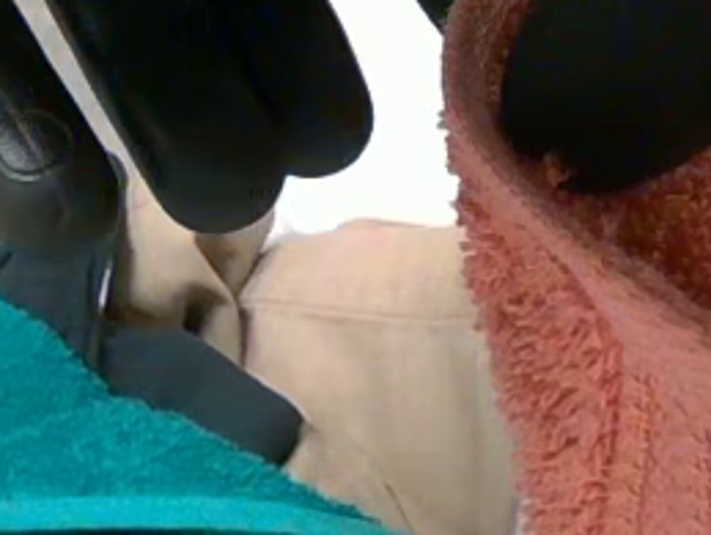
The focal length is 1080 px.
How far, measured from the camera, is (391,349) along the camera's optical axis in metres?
0.329

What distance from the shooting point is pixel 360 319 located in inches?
13.54

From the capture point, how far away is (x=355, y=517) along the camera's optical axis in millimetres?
243

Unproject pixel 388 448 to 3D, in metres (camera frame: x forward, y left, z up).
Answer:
(0.312, -0.009, -0.052)

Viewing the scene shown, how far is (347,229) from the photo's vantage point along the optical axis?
1.227ft

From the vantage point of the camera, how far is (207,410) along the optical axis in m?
0.311

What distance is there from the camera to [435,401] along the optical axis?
0.998ft

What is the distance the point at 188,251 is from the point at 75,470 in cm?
11.9

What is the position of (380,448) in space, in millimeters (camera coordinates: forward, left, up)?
(315, -7, -53)

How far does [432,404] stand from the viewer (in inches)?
12.00

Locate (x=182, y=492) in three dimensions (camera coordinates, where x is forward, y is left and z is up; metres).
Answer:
(0.250, 0.040, -0.052)

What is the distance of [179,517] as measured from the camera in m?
0.242

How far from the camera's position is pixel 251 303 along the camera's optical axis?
38.6 cm
